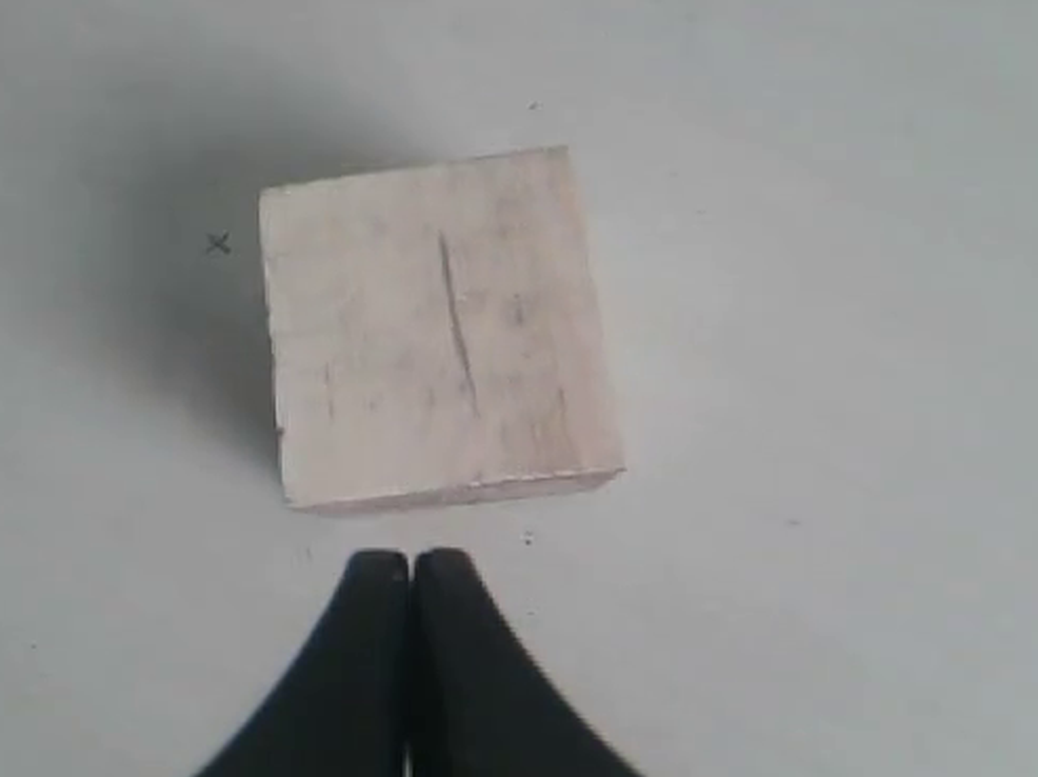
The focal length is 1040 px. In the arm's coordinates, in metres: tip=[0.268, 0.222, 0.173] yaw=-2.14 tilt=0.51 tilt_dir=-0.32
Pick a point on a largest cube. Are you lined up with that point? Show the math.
Largest cube: pixel (441, 325)
Where the gripper would land: (477, 532)
Offset right in the image ≈ -0.005 m
Offset up in the image ≈ 0.051 m
Image right, in the arm's axes = (cos(yaw), sin(yaw)) = (cos(-2.14), sin(-2.14)) = (-0.539, -0.842)
Image up, in the arm's axes = (-sin(yaw), cos(yaw)) = (0.842, -0.539)
Move = offset right · image right + offset up · image up = -0.005 · (-0.539, -0.842) + 0.051 · (0.842, -0.539) = (0.046, -0.023) m
Goal = tip + move = (0.268, 0.222) + (0.046, -0.023) = (0.314, 0.199) m
Length of the move = √(0.046² + (-0.023)²) = 0.051 m
Lined up (within 0.02 m)? 0.051 ≥ 0.02, so no
